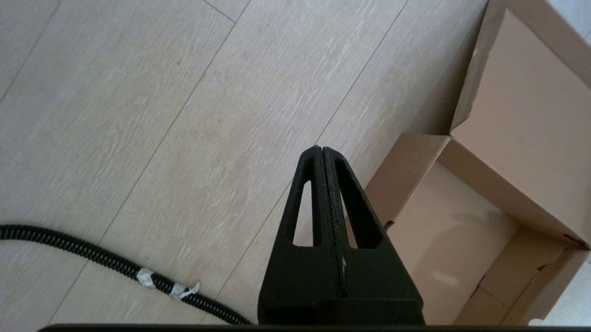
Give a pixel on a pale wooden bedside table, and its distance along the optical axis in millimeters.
No pale wooden bedside table in view, so I can't say.
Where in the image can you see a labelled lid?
I don't see any labelled lid in this image.
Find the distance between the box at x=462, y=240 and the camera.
570 millimetres or so.
